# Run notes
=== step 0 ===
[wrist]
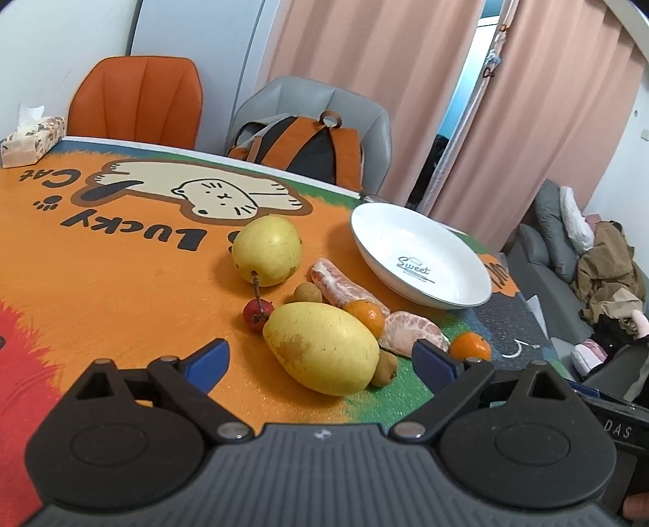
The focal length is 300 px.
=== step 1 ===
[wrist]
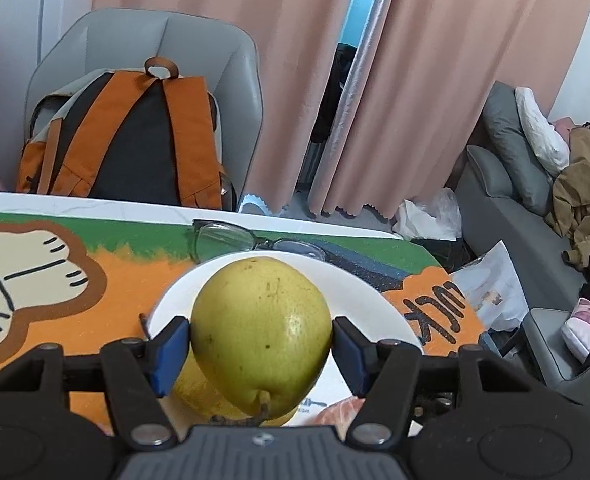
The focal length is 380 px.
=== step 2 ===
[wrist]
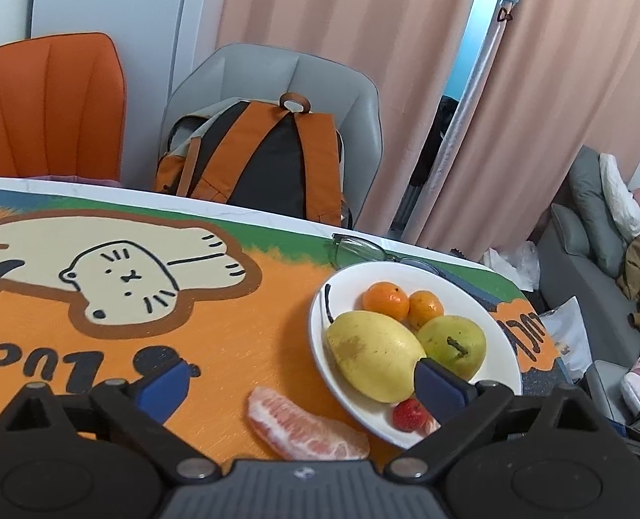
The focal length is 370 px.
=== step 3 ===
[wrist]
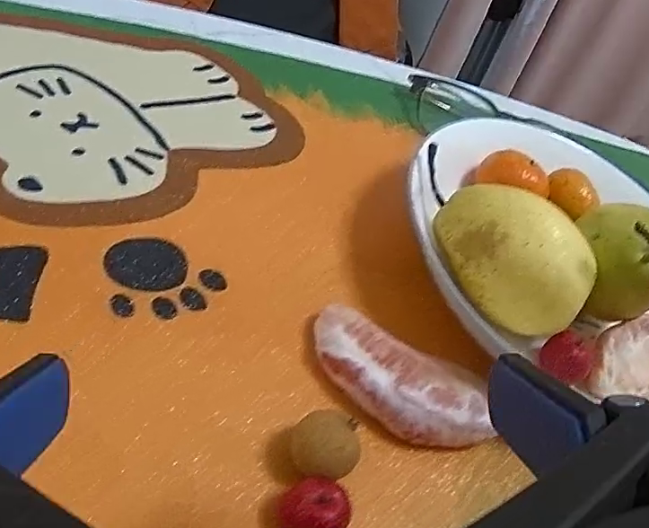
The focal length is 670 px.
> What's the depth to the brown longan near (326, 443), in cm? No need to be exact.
about 23 centimeters
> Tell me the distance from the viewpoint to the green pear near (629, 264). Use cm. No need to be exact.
about 29 centimeters
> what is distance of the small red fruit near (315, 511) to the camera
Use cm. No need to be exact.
about 22 centimeters
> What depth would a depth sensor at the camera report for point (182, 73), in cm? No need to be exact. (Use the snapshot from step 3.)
about 39 centimeters
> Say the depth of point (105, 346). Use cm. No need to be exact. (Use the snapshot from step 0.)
about 18 centimeters
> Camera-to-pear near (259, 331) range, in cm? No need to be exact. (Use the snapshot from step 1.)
about 12 centimeters
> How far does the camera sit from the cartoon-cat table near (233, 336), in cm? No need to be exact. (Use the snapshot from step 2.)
about 29 centimeters
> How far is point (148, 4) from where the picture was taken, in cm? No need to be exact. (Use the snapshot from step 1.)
about 105 centimeters
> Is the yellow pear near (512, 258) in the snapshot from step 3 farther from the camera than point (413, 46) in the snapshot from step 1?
no
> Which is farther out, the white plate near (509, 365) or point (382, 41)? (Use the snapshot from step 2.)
point (382, 41)
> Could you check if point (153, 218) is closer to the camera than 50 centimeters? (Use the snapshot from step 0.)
yes
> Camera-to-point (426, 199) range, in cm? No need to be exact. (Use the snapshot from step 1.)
about 202 centimeters
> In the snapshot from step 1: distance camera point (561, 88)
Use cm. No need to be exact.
about 183 centimeters
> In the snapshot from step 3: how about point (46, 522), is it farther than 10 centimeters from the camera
no
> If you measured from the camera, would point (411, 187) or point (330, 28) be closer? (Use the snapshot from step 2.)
point (330, 28)
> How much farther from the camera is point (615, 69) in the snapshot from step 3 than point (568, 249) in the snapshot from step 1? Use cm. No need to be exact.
25 centimeters
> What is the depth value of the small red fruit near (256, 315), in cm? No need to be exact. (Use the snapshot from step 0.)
about 23 centimeters
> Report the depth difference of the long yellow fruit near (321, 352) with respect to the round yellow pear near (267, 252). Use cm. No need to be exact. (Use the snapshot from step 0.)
about -6 centimeters
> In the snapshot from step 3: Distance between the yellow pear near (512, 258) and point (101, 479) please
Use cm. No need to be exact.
about 19 centimeters
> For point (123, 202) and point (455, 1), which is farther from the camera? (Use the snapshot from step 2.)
point (455, 1)
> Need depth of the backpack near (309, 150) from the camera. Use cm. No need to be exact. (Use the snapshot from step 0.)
about 72 centimeters
